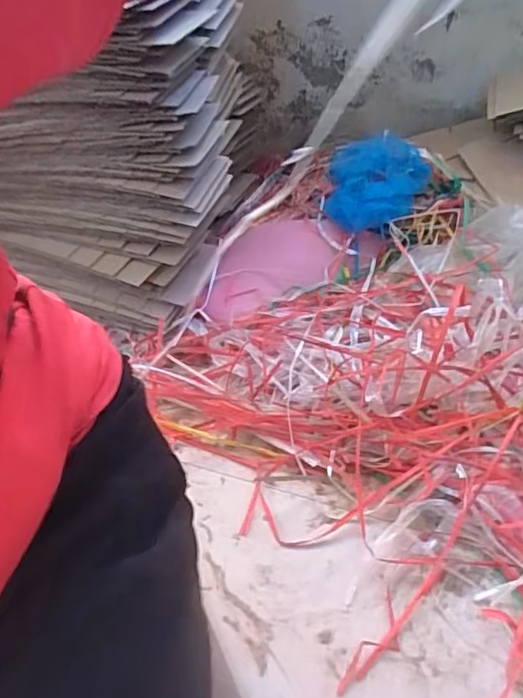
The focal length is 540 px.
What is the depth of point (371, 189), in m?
1.009
